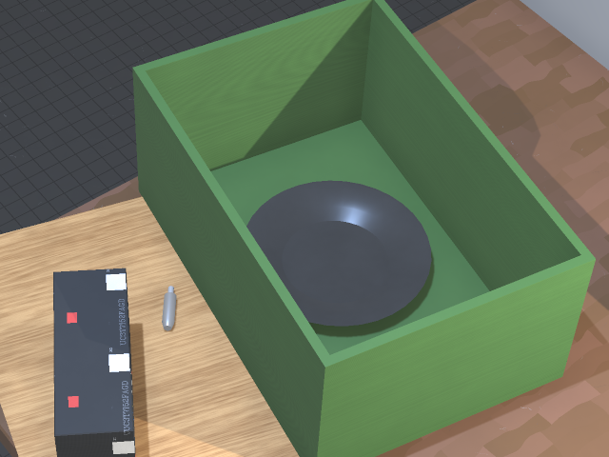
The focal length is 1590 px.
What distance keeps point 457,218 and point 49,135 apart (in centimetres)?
152.4

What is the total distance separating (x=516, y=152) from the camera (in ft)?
5.461

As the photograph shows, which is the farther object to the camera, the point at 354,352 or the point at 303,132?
the point at 303,132

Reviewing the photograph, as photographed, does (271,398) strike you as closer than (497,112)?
Yes

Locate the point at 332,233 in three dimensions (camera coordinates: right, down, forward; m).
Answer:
(0.028, 0.005, 1.571)

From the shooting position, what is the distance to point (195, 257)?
1.497 metres

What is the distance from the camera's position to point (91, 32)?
3.121 m

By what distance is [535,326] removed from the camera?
54.40 inches

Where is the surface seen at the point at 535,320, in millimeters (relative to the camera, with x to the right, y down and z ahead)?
(199, 79, 1374)

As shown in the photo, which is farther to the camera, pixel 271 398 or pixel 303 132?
pixel 303 132

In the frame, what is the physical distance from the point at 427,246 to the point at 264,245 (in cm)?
15.9

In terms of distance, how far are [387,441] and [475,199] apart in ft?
0.824

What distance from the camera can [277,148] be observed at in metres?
1.649

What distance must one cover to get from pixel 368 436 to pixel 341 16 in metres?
0.424

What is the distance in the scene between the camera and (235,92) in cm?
155.7

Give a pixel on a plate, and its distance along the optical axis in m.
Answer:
[343, 250], 1.557 m

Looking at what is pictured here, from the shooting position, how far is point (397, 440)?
55.46 inches

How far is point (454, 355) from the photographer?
1350 millimetres
